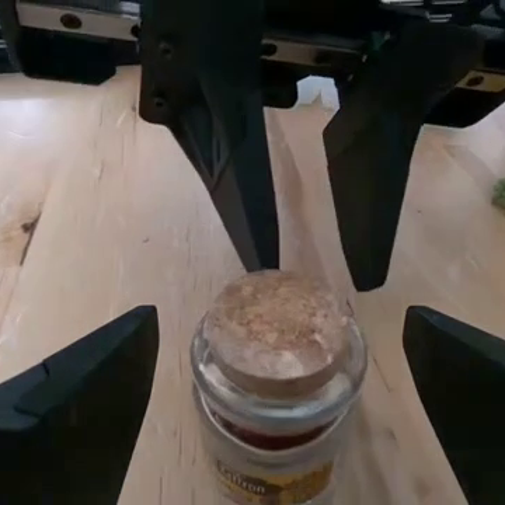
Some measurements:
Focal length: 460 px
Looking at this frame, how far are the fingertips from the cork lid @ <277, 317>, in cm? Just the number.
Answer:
1.6
